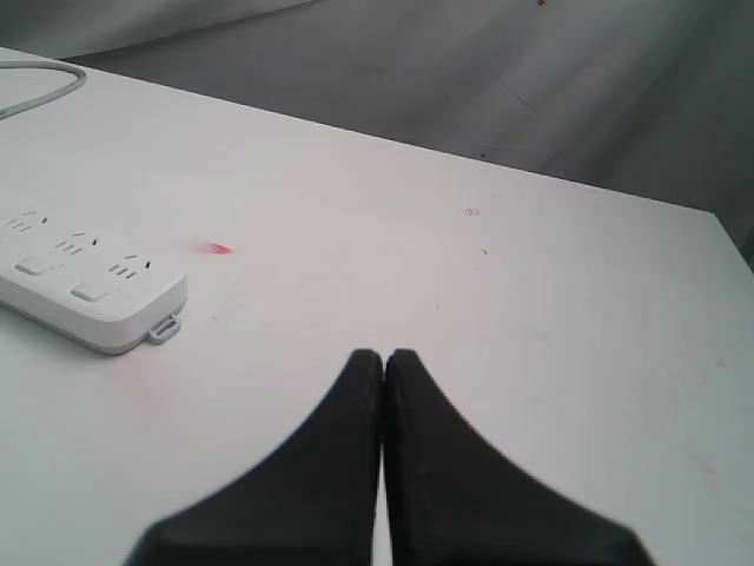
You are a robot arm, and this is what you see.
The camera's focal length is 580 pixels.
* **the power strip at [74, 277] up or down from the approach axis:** down
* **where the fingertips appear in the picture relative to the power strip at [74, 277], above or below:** below
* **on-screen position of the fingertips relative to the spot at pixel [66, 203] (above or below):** below
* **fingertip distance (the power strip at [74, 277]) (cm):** 28.9
